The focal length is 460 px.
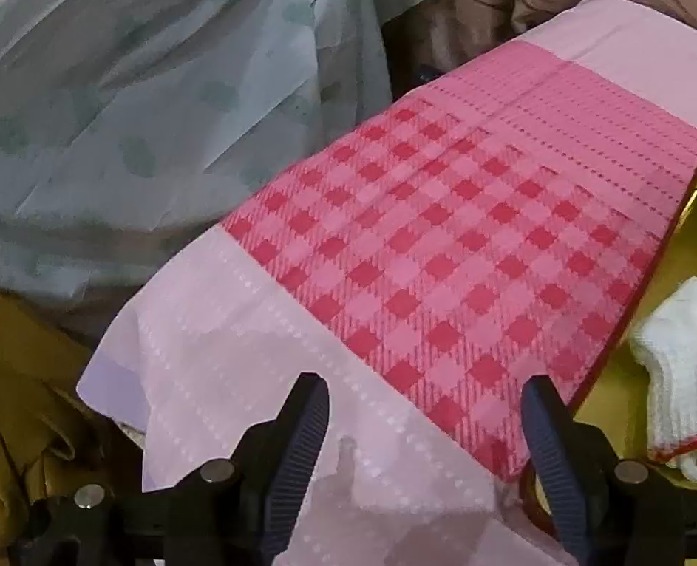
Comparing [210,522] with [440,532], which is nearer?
[210,522]

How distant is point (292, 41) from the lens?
1.897 feet

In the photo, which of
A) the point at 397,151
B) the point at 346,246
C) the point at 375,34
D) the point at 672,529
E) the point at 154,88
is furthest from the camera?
the point at 375,34

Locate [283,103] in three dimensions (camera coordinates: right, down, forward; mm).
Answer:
(-101, -258, 618)

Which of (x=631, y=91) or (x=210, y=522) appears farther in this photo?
(x=631, y=91)

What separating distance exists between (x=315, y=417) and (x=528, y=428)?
5.5 cm

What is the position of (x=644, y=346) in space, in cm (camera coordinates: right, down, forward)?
(11.6, 2.7, 15.1)

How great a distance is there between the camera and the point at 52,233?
0.542m

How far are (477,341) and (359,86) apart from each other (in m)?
0.662

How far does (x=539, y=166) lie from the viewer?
246 millimetres

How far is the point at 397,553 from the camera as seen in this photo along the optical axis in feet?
0.499

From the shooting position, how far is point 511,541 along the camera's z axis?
0.477 ft

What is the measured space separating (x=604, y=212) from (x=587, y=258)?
0.036 meters

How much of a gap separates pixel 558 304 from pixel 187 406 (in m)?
0.183

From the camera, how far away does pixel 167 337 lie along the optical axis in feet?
0.736

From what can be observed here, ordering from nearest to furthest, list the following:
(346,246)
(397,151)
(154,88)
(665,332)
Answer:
(665,332), (346,246), (397,151), (154,88)

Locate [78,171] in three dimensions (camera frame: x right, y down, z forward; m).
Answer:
(-0.381, -0.145, 0.536)

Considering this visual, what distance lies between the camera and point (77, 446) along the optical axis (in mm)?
461

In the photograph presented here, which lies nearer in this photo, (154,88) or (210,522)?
(210,522)

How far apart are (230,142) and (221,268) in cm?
45.3

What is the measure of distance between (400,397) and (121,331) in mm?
163

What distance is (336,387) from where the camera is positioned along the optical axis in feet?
0.639

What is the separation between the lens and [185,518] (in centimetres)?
6.8
